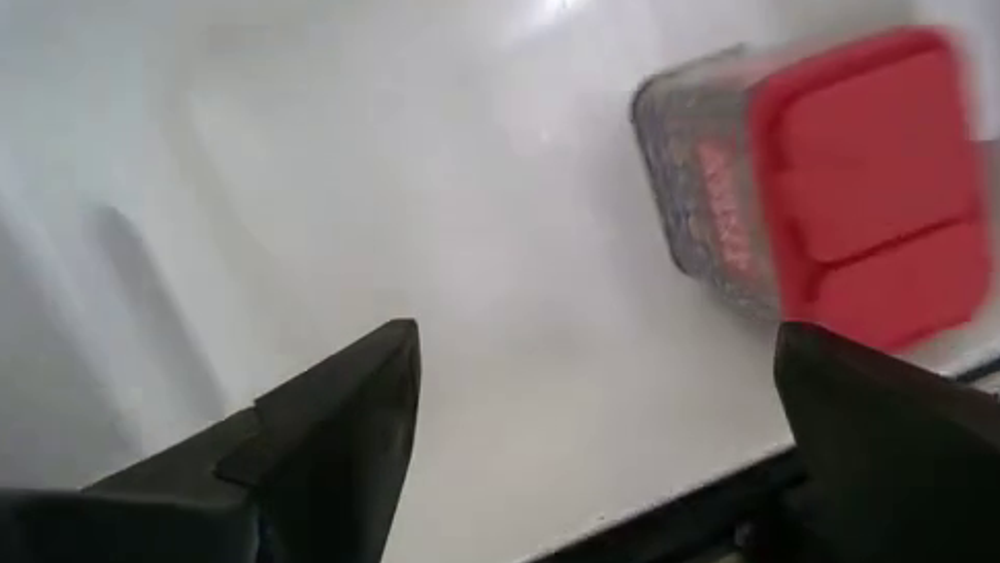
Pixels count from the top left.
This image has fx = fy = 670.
[request] Compute the lateral displacement of the red-lidded spice box seen at (827, 192) from the center of the fingertips.
[reply] 4.5 cm to the right
[request] From this vantage point, how far off is the red-lidded spice box seen at (827, 192)?
[reply] Roughly 13.1 cm
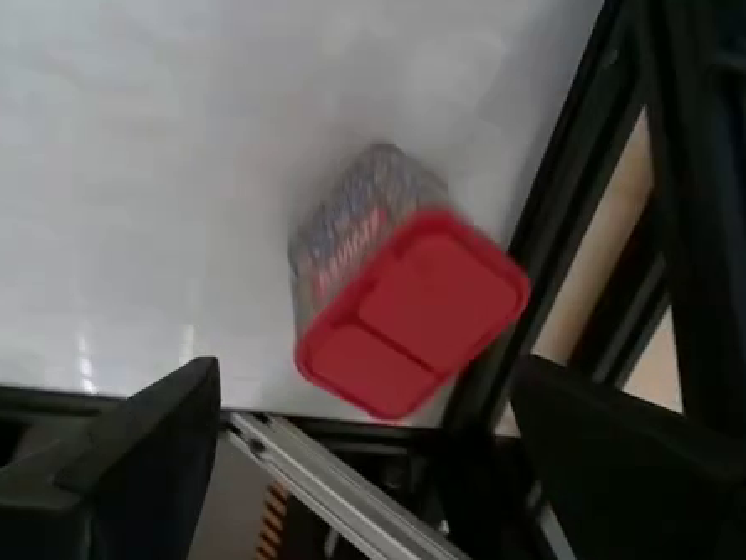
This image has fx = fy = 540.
[request] Compute the lateral displacement of the lone red cube-like box seen at (406, 311) from the center of the fingertips.
[reply] 1.3 cm to the right
[request] From this vantage point, how far off is the lone red cube-like box seen at (406, 311)?
[reply] Roughly 15.3 cm
